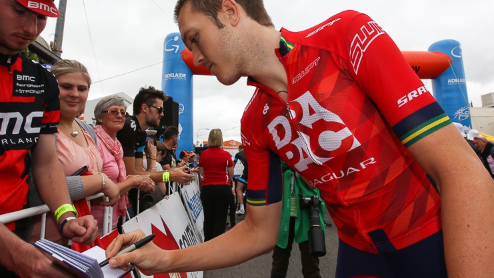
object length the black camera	0.9 feet
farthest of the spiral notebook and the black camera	the black camera
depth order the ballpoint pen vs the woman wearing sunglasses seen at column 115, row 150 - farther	the woman wearing sunglasses
